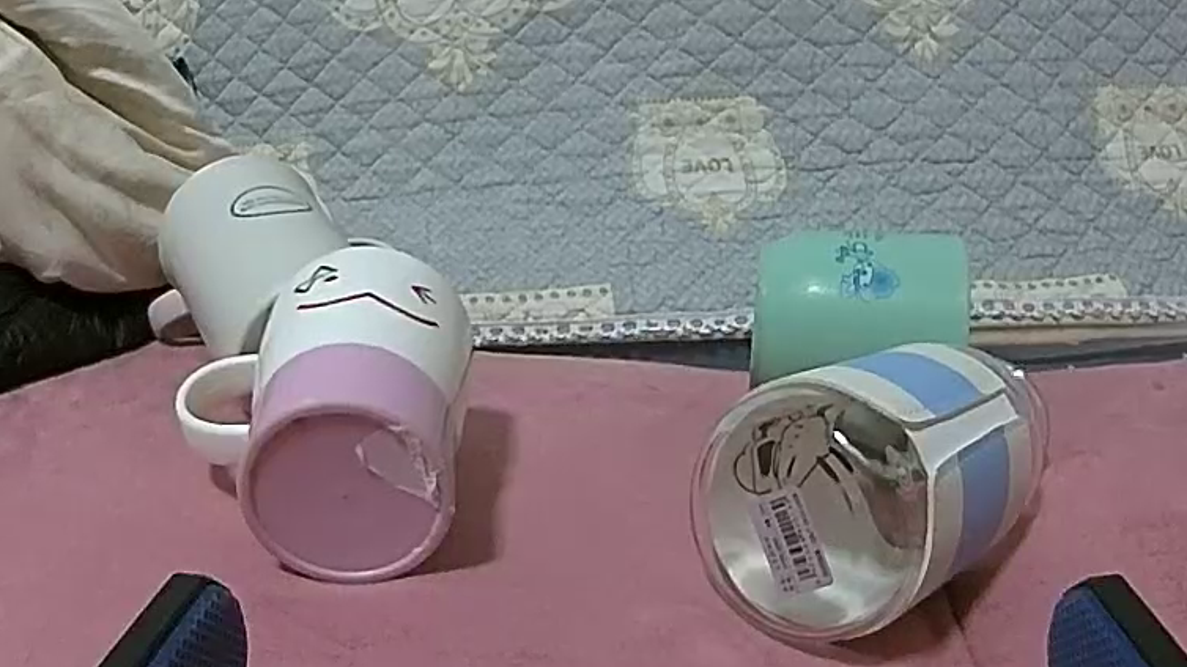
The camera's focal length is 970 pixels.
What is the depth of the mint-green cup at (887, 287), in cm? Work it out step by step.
Actual span ≈ 9.0 cm
Endpoints: (756, 312), (968, 272)
Span in the image = √((968 − 756)² + (312 − 272)²) = 216 px
Distance from the camera = focal length × actual span ÷ span in the image = 970 × 9.0 ÷ 216 = 40.4 cm
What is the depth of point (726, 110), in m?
0.575
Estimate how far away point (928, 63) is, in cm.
56.7
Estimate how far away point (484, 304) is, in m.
0.529
